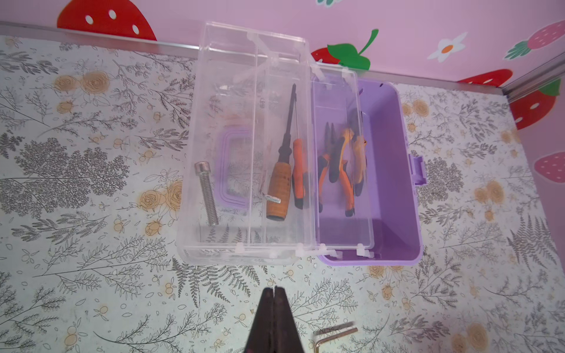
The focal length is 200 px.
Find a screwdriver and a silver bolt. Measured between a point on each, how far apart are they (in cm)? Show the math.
Screwdriver: pixel (279, 183), depth ≈ 23.0 cm
Silver bolt: pixel (201, 166), depth ≈ 19.8 cm
Gap in the image plane ≈ 8.1 cm
Depth gap = 23.0 - 19.8 = 3.2 cm
Straight-line distance = sqrt(gap in the image plane^2 + depth gap^2) = sqrt(8.1^2 + 3.2^2) = 8.7 cm
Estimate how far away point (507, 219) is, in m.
0.398
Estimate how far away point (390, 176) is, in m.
0.329
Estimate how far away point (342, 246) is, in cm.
22.5
